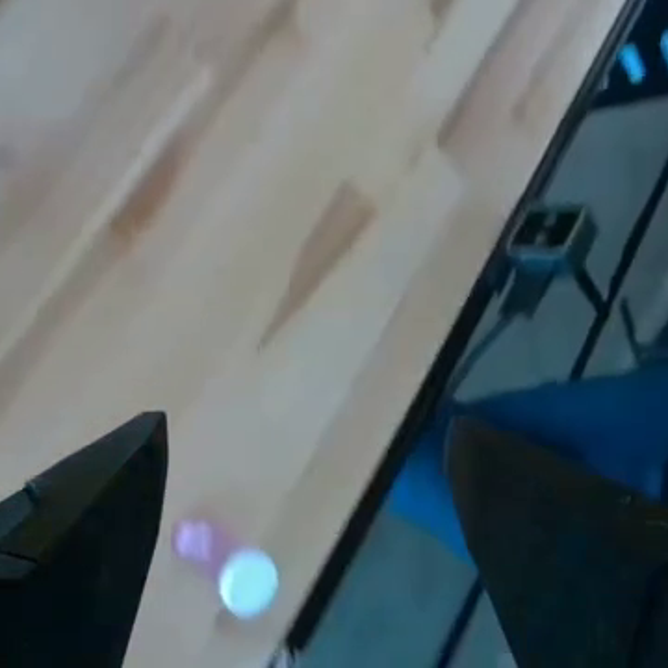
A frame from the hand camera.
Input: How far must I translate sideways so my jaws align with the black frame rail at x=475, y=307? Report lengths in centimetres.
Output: For the black frame rail at x=475, y=307: 14.0 centimetres right.
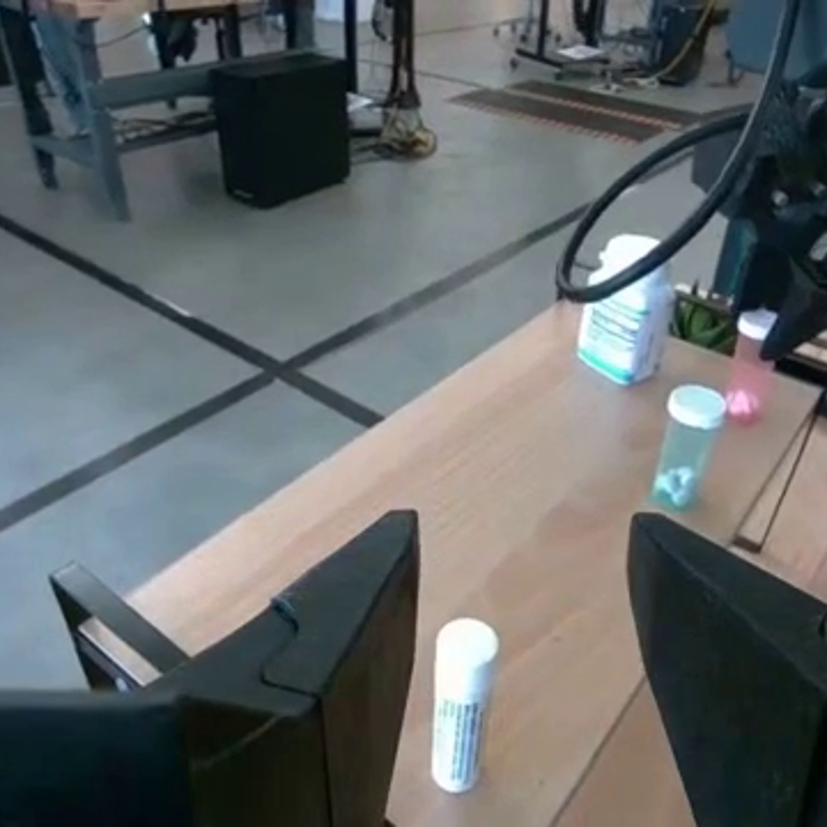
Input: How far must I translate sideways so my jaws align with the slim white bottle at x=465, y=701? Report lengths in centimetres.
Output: For the slim white bottle at x=465, y=701: 1.1 centimetres left.
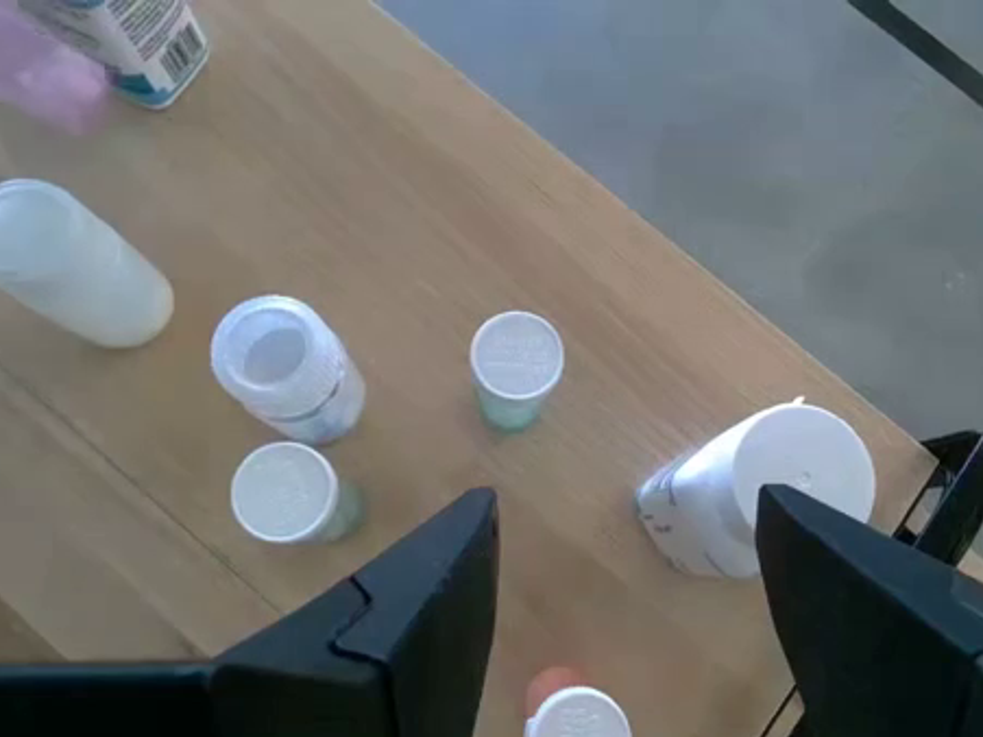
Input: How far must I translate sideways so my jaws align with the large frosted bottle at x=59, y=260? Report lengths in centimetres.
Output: For the large frosted bottle at x=59, y=260: 15.3 centimetres left.
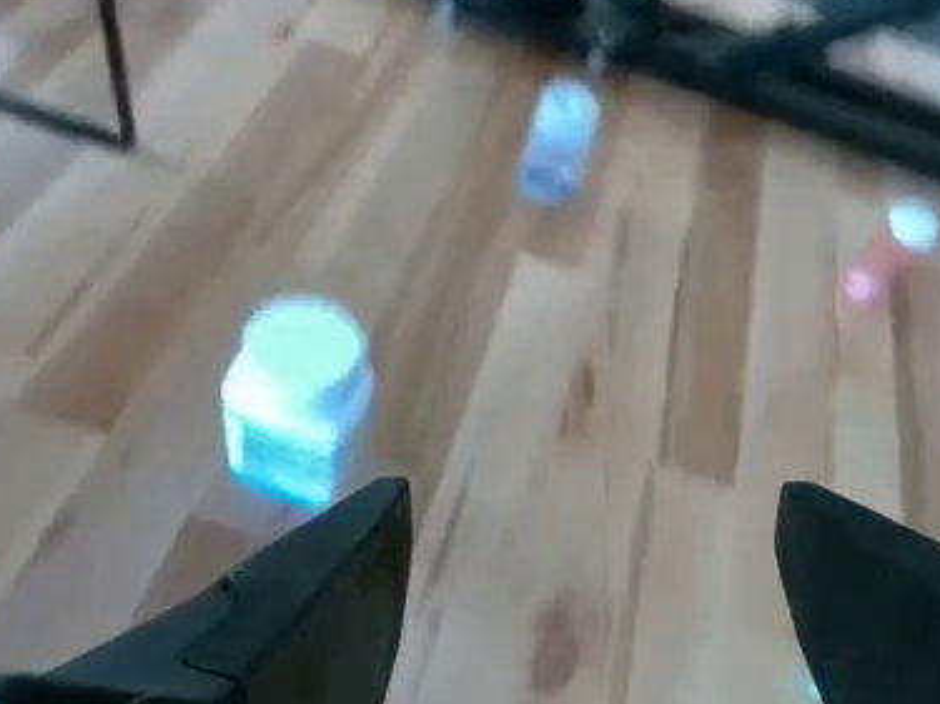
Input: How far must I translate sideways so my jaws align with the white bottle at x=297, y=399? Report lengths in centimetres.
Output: For the white bottle at x=297, y=399: 8.9 centimetres left.
